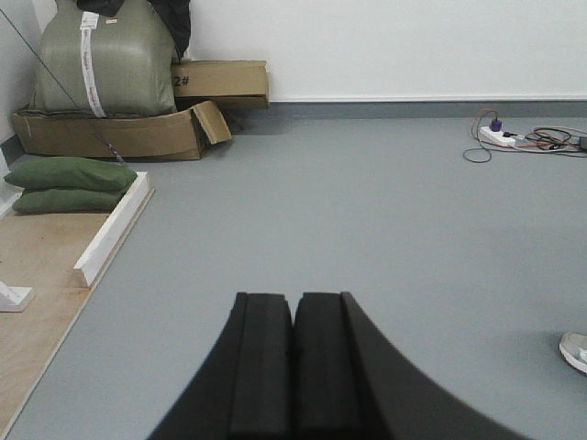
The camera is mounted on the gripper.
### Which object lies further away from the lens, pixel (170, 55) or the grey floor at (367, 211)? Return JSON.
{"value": "pixel (170, 55)"}

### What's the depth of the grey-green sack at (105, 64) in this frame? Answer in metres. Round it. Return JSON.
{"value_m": 2.1}

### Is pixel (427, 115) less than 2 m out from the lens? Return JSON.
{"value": false}

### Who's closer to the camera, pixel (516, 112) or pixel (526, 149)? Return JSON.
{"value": "pixel (526, 149)"}

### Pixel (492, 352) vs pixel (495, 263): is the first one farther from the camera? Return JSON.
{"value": false}

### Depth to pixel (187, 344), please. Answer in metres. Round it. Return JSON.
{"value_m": 1.3}

